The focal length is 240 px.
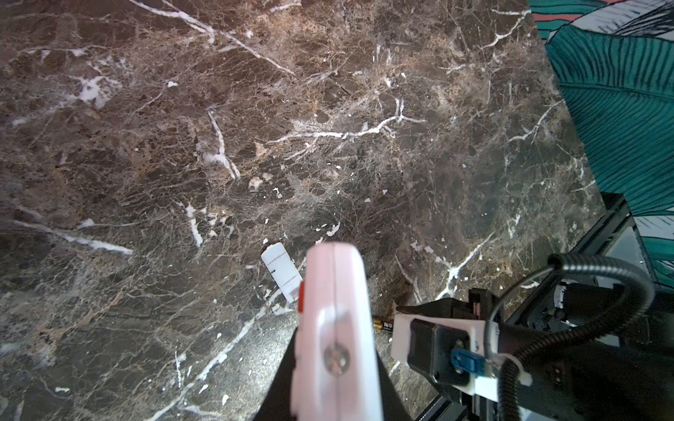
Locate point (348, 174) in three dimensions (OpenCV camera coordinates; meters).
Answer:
(0.023, -0.034, 0.296)

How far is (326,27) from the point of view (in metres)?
0.305

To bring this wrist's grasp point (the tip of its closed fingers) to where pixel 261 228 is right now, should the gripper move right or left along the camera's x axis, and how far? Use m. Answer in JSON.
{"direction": "left", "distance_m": 0.073}

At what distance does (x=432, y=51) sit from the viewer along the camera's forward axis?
365 mm

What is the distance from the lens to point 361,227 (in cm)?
29.5

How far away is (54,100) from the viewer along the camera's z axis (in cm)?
20.5

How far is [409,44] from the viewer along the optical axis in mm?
349

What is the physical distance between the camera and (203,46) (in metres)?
0.252

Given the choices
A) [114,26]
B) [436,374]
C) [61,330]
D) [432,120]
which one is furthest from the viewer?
[432,120]

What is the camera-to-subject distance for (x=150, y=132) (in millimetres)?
228

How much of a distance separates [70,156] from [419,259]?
0.383 meters

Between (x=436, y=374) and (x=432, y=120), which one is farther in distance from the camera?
(x=432, y=120)

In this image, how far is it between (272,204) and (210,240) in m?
0.070

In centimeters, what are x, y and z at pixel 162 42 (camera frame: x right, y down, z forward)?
(-16.9, -15.1, 23.9)

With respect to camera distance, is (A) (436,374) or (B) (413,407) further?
(A) (436,374)

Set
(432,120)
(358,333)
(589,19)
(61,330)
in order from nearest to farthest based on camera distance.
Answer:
(358,333), (61,330), (432,120), (589,19)

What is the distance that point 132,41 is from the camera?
0.754 feet

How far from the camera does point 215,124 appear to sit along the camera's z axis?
24.8cm

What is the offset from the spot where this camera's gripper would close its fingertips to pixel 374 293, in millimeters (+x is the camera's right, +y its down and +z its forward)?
(56, 53, 199)

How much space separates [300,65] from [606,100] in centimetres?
62.3

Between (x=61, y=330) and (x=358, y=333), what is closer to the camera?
(x=358, y=333)

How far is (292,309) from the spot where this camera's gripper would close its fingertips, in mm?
179

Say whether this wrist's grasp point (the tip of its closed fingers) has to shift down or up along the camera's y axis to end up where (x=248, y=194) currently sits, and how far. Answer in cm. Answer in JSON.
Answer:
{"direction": "up", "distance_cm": 6.0}

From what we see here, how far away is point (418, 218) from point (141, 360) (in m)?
0.331

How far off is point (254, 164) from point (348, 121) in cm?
12.9

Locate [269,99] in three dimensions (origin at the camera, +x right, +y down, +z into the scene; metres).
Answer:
(-0.070, -0.111, 0.271)

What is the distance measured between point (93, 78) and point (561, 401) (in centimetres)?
44.3
